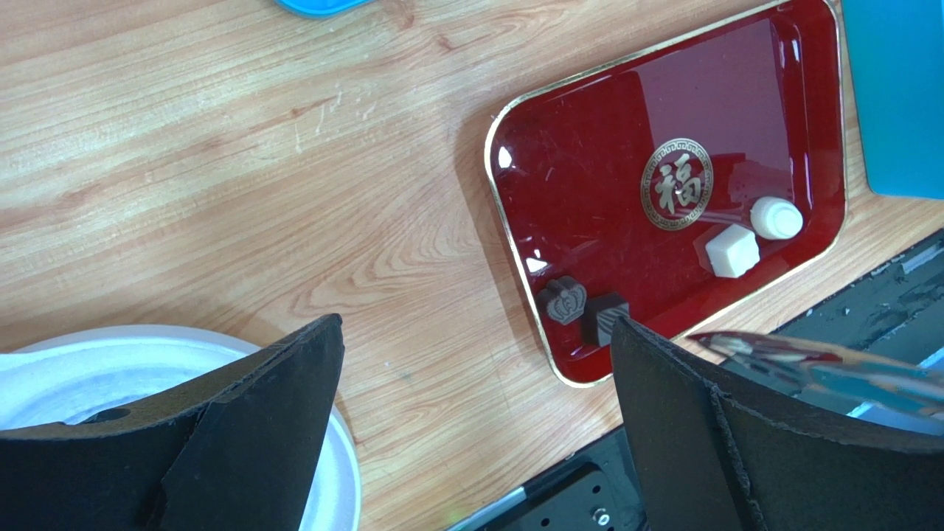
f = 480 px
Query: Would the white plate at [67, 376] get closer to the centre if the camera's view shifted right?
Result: no
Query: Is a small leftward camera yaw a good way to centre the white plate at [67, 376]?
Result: yes
